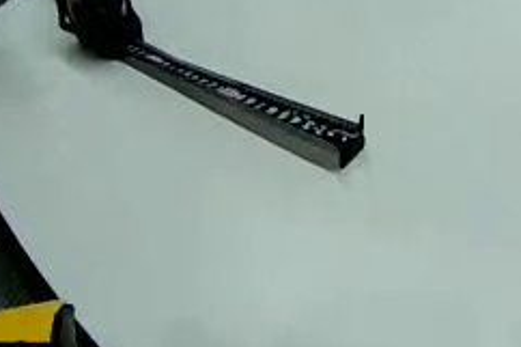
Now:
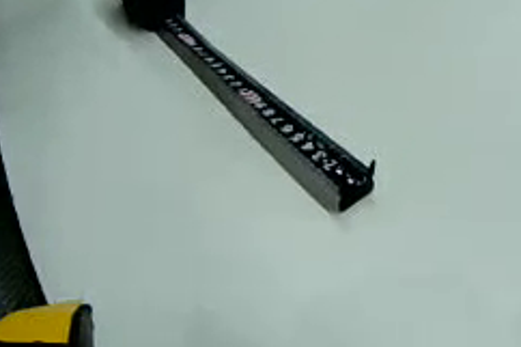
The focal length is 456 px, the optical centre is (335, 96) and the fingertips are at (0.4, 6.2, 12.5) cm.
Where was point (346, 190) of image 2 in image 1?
[343, 147]
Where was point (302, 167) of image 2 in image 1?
[294, 138]
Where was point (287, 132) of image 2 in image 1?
[272, 113]
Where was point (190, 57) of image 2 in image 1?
[160, 73]
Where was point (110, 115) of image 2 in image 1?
[93, 136]
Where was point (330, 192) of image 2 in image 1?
[327, 153]
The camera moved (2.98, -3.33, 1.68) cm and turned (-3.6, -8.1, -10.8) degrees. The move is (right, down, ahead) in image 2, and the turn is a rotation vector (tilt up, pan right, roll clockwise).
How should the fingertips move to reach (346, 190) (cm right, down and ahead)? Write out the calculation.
Match in image 1: (343, 147)
Lens distortion: small
Without the rotation = (343, 147) rotated by (3.6, 8.1, 10.8) degrees = (400, 125)
Parallax in y = 125 - 190 = -65 px
Pixels from centre = 125 - 96 = 29 px
Depth = (focal length * move down - pixels from centre * move ahead) / parallax = (456 * (-3.33) - 29 * 1.68) / (-65) = (-1518.48 - 48.72) / (-65) = -1567.2 / (-65) = 24.1 cm
Right of the camera = (x - centre x) * depth / focal length = (346 - 335) * 24.1 / 456 = 0.6 cm
Down from the camera = (y - centre y) * depth / focal length = (190 - 96) * 24.1 / 456 = 5.0 cm
Offset = (right, down, depth) - fingertips = (0.6, 5.0, 24.1) - (0.4, 6.2, 12.5) = (0.2, -1.2, 11.6) cm
Between the fingers? no
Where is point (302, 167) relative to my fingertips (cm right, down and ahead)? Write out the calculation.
Match in image 1: (294, 138)
Lens distortion: small
Without the rotation = (294, 138) rotated by (3.6, 8.1, 10.8) degrees = (354, 107)
Parallax in y = 107 - 167 = -60 px
Pixels from centre = 107 - 96 = 11 px
Depth = (focal length * move down - pixels from centre * move ahead) / parallax = (456 * (-3.33) - 11 * 1.68) / (-60) = (-1518.48 - 18.48) / (-60) = -1536.96 / (-60) = 25.6 cm
Right of the camera = (x - centre x) * depth / focal length = (302 - 335) * 25.6 / 456 = -1.9 cm
Down from the camera = (y - centre y) * depth / focal length = (167 - 96) * 25.6 / 456 = 4.0 cm
Offset = (right, down, depth) - fingertips = (-1.9, 4.0, 25.6) - (0.4, 6.2, 12.5) = (-2.3, -2.2, 13.1) cm
Between the fingers? no
